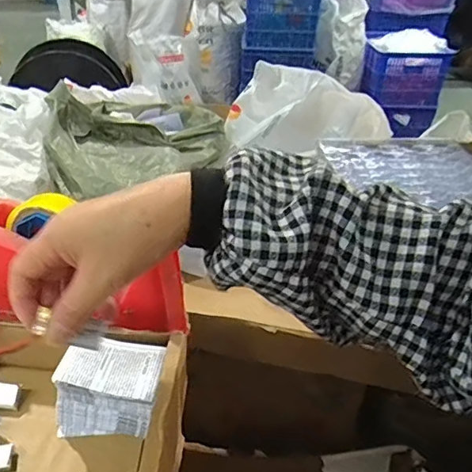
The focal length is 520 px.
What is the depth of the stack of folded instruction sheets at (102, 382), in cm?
38.8
